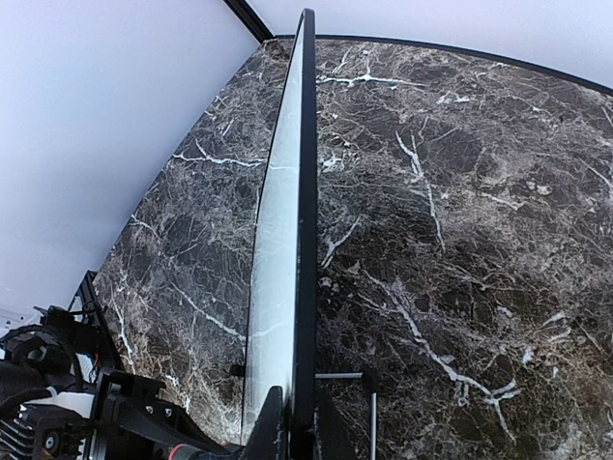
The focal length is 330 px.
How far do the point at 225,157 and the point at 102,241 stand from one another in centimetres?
38.3

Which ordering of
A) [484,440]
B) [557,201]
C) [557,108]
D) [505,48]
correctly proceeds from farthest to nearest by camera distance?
[505,48], [557,108], [557,201], [484,440]

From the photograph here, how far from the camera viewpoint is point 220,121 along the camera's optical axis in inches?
24.37

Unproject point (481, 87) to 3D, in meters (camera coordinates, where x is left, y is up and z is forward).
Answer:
(-0.225, 0.183, 0.359)

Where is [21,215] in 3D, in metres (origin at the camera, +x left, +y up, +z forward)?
(0.593, 0.032, 0.512)

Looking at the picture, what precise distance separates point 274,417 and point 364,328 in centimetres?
26.0

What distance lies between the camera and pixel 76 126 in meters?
0.537

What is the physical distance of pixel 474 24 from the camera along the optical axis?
359mm

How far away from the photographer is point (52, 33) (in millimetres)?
420

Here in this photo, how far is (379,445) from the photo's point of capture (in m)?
0.259

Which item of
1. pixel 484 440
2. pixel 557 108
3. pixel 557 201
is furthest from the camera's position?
pixel 557 108

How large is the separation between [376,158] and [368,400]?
0.908ft

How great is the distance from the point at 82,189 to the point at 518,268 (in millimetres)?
764

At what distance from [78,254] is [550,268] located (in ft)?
2.778

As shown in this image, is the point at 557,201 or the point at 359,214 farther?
the point at 359,214

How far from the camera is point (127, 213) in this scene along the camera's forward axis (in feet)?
2.264

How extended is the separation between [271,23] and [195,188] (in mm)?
439

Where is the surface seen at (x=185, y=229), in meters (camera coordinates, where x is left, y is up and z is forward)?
(0.204, 0.001, 0.532)

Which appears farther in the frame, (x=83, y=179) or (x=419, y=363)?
(x=83, y=179)

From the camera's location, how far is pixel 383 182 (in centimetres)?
37.8

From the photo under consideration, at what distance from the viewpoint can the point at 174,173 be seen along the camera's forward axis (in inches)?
24.70

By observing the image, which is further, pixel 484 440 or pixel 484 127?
pixel 484 127

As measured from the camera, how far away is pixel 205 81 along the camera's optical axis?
695 millimetres
